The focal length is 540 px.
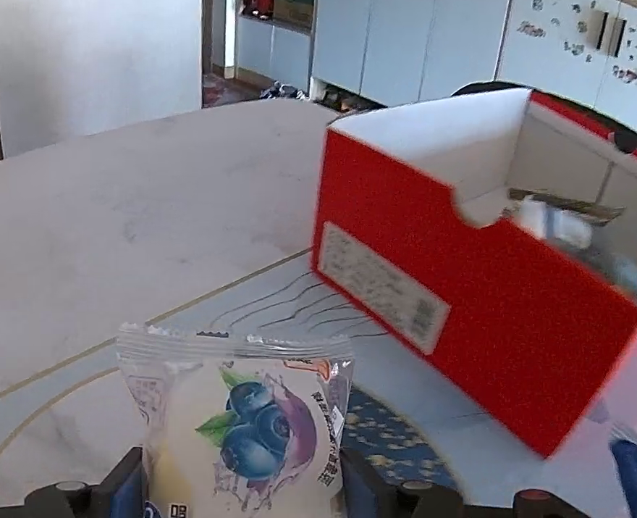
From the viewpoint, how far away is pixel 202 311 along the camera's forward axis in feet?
1.096

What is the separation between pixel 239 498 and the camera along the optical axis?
0.116 meters

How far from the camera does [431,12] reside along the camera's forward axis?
2152 millimetres

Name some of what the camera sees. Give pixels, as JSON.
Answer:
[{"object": "clear snack packet", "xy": [249, 448]}]

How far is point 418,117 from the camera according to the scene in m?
0.379

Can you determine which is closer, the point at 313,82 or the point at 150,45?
the point at 150,45

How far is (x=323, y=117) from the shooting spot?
638 millimetres

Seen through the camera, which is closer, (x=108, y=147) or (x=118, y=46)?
(x=108, y=147)

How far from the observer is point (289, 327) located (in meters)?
0.333

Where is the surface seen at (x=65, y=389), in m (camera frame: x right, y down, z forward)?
(-0.138, 0.070, 0.266)

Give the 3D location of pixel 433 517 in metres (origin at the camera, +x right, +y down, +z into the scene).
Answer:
(0.021, 0.044, 0.084)

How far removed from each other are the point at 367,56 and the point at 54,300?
8.014 feet

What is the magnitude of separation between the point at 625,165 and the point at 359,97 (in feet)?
7.705

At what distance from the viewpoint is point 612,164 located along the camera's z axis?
44.3 centimetres

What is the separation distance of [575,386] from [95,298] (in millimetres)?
290

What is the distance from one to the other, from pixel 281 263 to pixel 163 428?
264 millimetres

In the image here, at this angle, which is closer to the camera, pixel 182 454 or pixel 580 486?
pixel 182 454

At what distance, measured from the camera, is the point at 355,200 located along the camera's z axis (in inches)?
12.69
